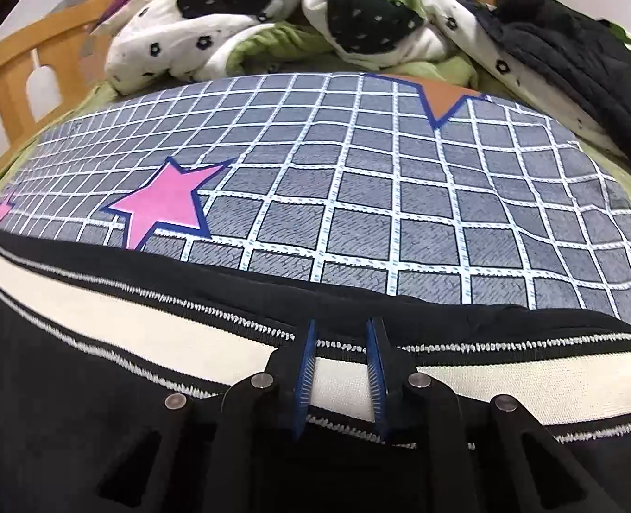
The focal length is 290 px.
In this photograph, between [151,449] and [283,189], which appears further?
[283,189]

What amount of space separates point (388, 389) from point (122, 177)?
292 mm

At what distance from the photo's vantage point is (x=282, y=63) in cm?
38.3

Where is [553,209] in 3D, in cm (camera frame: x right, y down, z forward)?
(19.2, -3.8, 17.0)

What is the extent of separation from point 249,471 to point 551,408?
0.101 metres

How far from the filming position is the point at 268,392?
0.073 m

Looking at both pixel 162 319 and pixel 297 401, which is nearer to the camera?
pixel 297 401

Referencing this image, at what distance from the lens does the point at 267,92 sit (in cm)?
29.9

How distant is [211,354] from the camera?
4.20 inches

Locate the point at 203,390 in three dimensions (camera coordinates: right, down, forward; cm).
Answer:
(-4.5, 5.3, 9.8)

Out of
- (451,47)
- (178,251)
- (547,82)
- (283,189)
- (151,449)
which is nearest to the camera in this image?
(151,449)

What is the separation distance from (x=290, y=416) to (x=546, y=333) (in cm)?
10.0

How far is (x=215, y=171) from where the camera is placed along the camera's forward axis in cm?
21.4

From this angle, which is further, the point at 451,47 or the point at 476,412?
the point at 451,47

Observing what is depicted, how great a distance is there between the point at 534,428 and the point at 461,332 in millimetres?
48

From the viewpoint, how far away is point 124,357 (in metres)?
0.108

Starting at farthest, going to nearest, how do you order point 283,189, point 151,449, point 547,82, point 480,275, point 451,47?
point 451,47 → point 547,82 → point 283,189 → point 480,275 → point 151,449

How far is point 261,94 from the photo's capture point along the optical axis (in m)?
0.299

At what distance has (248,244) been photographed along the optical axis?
6.43 inches

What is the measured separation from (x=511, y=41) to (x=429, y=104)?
0.792ft

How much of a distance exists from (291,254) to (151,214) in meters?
0.118

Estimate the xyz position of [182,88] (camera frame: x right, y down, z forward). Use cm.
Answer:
(-20.3, -24.4, 33.6)

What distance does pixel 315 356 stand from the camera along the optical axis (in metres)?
0.101
